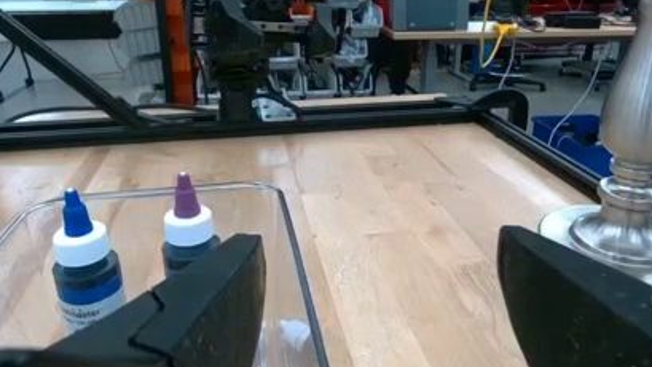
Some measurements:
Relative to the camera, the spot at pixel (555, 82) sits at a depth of 388.8 centimetres.
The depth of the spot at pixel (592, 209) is 40.9 centimetres.
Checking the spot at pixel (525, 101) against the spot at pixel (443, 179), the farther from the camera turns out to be the spot at pixel (525, 101).
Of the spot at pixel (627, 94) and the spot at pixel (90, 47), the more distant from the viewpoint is the spot at pixel (90, 47).
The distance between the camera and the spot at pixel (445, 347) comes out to 32.8 centimetres.
